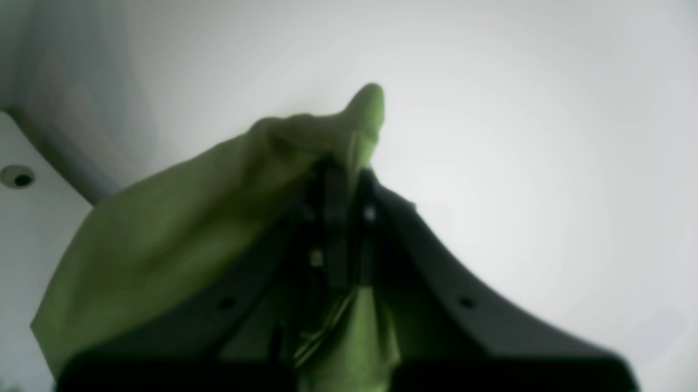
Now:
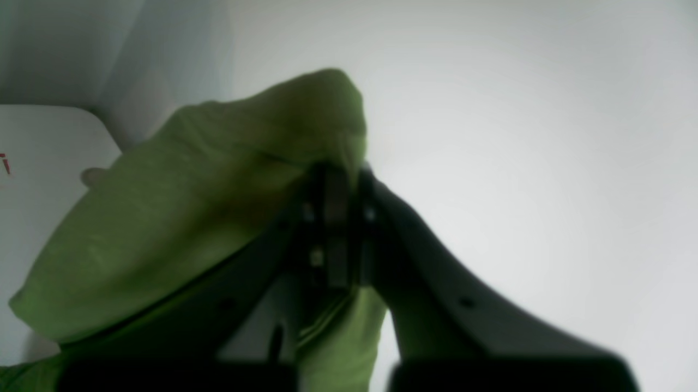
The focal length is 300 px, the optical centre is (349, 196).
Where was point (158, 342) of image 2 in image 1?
on the gripper
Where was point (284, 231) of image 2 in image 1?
on the gripper
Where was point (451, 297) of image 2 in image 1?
on the gripper
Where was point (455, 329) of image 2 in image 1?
on the gripper
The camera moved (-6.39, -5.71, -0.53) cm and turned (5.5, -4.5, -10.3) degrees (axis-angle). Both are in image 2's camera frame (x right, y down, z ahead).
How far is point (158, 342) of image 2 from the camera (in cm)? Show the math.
Same point in image 1: it moves with the camera, so can't triangulate
Estimated depth ≈ 4.8 cm
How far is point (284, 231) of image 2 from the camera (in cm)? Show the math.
Same point in image 1: it moves with the camera, so can't triangulate
Estimated depth ≈ 8.2 cm
